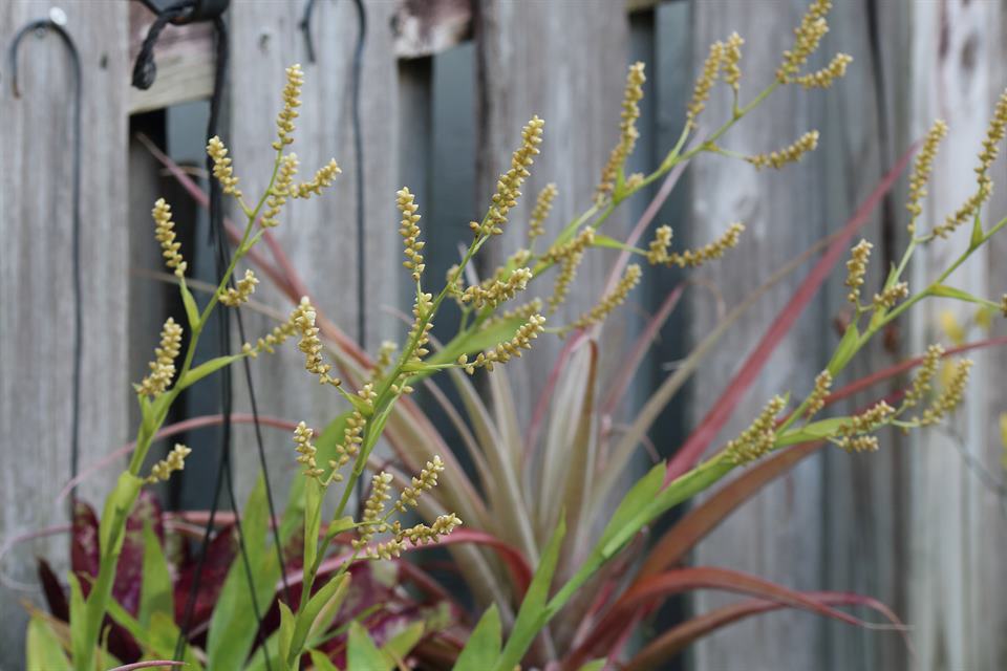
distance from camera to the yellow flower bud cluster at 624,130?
approximately 91.1 cm
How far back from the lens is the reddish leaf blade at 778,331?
approximately 109.2 cm
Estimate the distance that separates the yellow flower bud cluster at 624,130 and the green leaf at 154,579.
approximately 38.3 cm
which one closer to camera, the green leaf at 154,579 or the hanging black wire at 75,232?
the green leaf
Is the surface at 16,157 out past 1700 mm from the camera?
no
